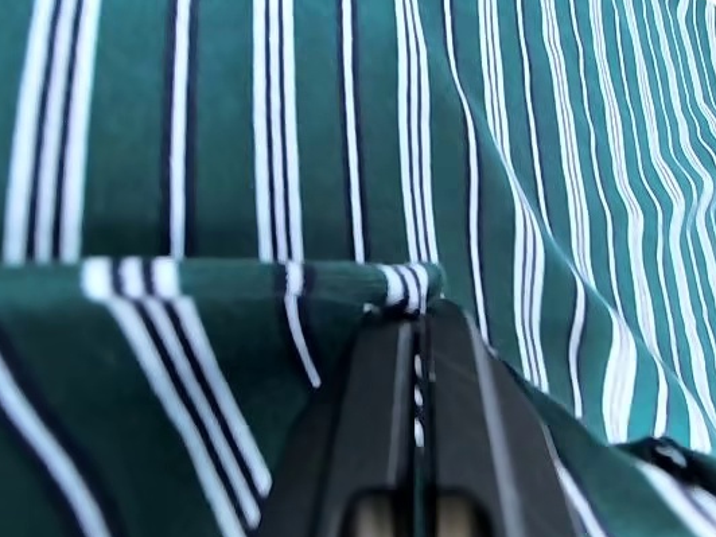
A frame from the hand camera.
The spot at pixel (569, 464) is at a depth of eighty-nine millimetres.
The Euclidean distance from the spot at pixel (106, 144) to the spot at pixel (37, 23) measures thirty millimetres.
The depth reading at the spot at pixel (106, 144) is ninety millimetres.
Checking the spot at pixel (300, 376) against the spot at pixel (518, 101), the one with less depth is the spot at pixel (300, 376).
